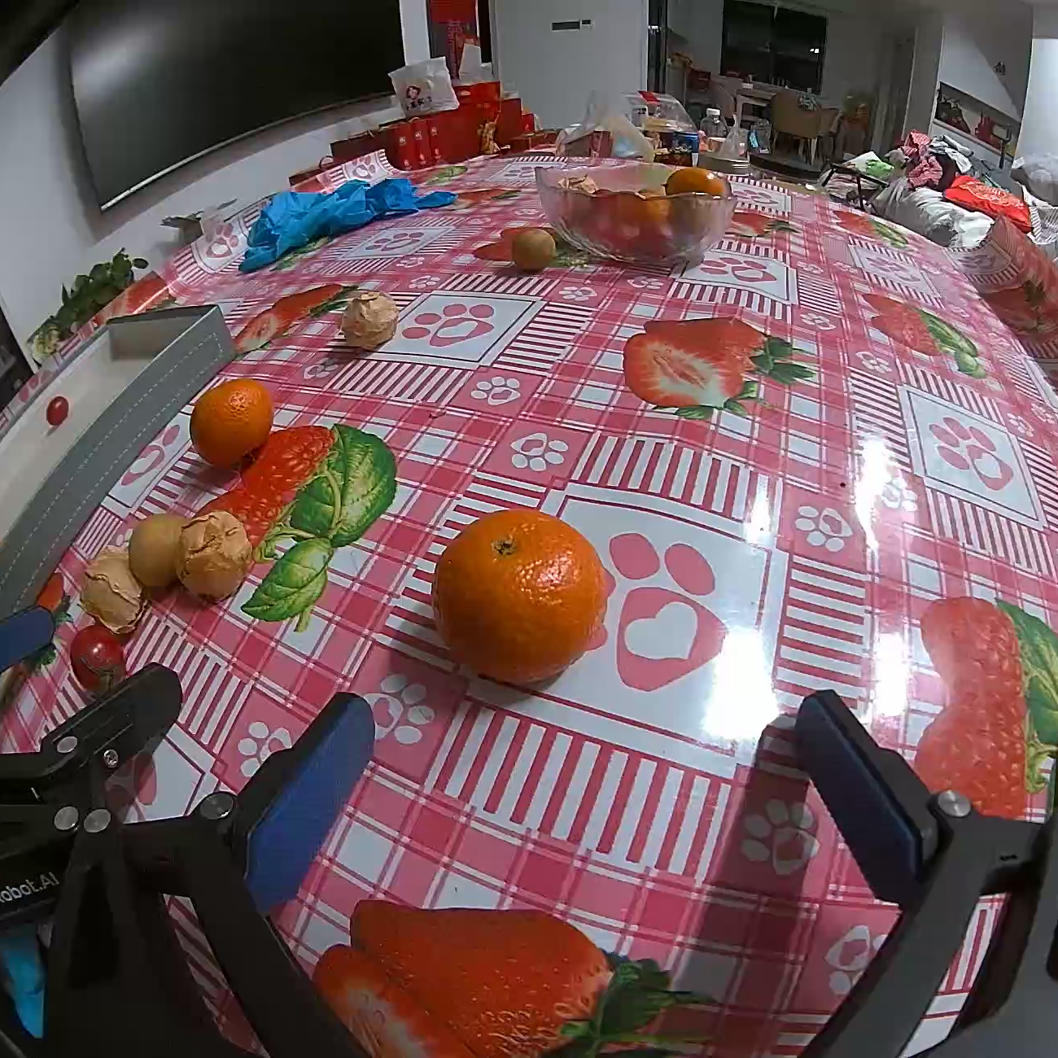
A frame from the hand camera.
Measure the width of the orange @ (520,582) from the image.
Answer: Approx. 3.7 cm.
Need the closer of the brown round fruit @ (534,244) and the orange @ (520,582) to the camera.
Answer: The orange.
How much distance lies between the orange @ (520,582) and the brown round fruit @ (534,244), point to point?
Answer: Approx. 23.0 cm.
